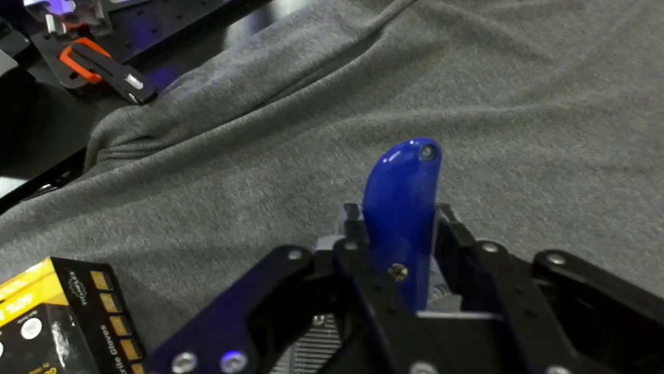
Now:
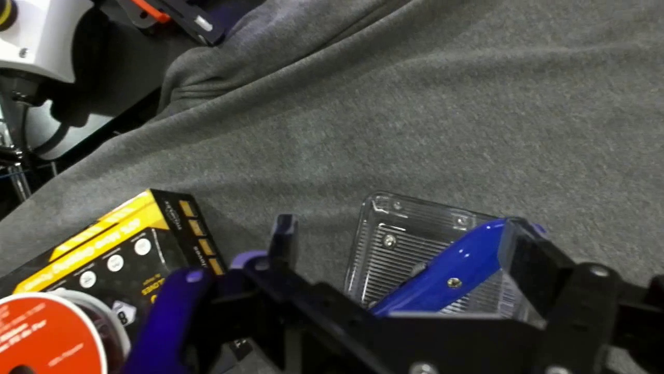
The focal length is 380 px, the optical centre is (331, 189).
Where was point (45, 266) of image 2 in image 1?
out of view
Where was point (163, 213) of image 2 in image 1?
[64, 285]
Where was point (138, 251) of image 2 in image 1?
[24, 335]
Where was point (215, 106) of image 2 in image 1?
[143, 166]
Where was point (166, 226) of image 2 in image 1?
[65, 302]
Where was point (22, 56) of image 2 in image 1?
out of view
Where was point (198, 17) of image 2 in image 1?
[129, 76]
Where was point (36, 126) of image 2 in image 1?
out of view
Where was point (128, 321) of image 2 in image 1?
out of view
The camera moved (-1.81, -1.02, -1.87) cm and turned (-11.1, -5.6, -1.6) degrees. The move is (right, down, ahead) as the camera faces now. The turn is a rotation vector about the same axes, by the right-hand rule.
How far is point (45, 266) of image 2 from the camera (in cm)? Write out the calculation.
In image 1: out of view, so can't triangulate
Depth by eye ≈ 24.8 cm
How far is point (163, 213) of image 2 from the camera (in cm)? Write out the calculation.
In image 1: (64, 285)
Lens distortion: small
With the camera's turn undone = (64, 285) rotated by (11.1, 5.6, 1.6) degrees = (121, 200)
Parallax in x = 121 - 163 = -42 px
Pixels from centre = 121 - 331 = -210 px
Depth = (focal length × move right - pixels from centre × move ahead) / parallax = (380 × (-1.81) - (-210) × (-1.87)) / (-42) = (-687.8 - 392.7) / (-42) = -1080.5 / (-42) = 25.7 cm
